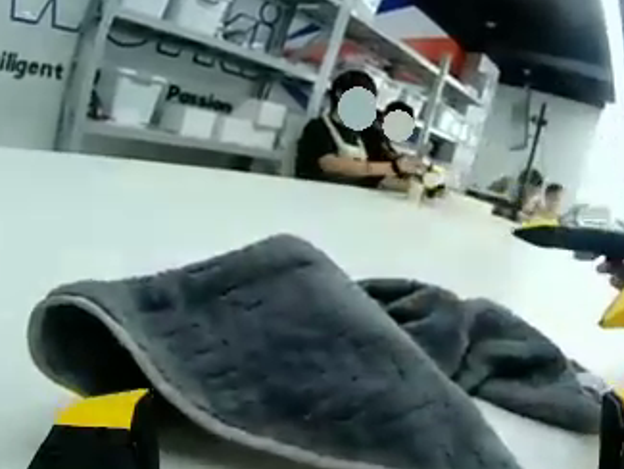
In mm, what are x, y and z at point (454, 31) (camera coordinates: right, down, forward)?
(1790, -2670, 4635)

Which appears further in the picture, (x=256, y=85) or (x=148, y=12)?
(x=256, y=85)

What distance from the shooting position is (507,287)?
0.667m

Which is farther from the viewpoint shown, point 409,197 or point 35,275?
point 409,197

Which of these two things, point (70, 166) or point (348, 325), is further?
point (70, 166)

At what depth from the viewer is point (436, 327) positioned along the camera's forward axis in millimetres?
324

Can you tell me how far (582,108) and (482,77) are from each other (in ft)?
6.424

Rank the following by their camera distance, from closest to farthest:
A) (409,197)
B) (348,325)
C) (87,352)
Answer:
(87,352)
(348,325)
(409,197)

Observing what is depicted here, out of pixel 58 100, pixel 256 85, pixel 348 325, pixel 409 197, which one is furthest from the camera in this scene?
pixel 256 85

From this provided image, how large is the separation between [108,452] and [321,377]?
14.8 cm

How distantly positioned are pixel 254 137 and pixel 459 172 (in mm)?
3566

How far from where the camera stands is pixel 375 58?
380.1cm

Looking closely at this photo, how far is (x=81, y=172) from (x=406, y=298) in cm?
64.7

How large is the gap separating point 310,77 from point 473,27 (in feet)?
10.267

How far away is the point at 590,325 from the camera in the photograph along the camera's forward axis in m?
0.543

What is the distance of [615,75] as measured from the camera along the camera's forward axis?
3511 millimetres

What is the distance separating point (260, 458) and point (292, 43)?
3.321 metres

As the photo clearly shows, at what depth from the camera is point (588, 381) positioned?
0.341 meters

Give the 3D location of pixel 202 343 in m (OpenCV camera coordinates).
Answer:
(-0.062, 0.060, 0.218)

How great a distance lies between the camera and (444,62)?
3.602 metres

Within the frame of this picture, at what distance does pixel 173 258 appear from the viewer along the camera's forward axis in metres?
0.436

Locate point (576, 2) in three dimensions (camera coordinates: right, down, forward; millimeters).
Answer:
(2491, -2276, 2863)

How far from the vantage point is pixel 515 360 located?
0.313 m
